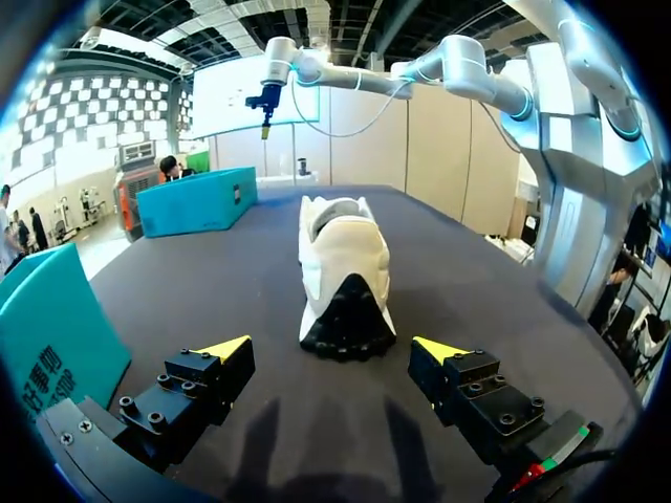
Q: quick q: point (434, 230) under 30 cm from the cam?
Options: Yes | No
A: No
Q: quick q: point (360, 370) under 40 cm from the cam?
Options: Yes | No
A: Yes
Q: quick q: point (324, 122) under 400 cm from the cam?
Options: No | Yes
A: Yes
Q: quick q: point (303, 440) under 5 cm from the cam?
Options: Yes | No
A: No
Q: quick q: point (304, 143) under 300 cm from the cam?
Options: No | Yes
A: Yes
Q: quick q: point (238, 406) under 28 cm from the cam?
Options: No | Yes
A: Yes
